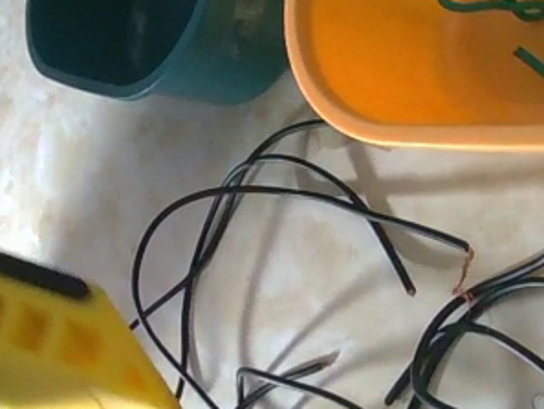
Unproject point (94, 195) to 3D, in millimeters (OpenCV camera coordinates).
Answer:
(-107, -5, 427)

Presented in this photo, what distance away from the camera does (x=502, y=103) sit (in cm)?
24.1

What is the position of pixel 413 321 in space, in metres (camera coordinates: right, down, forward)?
(0.049, 0.041, 0.257)

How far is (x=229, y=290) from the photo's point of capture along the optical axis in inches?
12.91

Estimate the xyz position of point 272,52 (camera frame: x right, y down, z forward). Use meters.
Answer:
(-0.001, -0.062, 0.299)

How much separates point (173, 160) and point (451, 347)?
184 mm

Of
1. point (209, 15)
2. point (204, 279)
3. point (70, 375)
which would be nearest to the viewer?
point (70, 375)

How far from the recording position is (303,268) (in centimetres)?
29.8

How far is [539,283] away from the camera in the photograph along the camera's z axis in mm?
226

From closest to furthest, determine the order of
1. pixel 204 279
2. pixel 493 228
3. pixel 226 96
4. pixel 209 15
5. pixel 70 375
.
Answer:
pixel 70 375
pixel 493 228
pixel 209 15
pixel 226 96
pixel 204 279

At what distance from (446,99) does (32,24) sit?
0.736ft

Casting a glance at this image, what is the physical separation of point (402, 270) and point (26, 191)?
0.321m

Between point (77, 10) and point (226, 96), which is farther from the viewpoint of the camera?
point (77, 10)

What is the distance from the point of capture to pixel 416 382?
0.817 feet

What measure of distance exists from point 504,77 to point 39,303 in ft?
0.539

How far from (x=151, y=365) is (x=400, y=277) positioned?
12.5 centimetres

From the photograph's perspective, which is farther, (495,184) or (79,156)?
(79,156)

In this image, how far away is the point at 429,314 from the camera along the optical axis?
0.830ft

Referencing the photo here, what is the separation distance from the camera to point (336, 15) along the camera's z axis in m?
0.233

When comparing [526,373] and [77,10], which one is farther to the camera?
[77,10]

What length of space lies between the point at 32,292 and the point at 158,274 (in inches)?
8.27

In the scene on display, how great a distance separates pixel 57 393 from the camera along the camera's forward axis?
16.1 centimetres

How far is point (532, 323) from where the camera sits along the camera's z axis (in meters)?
0.227
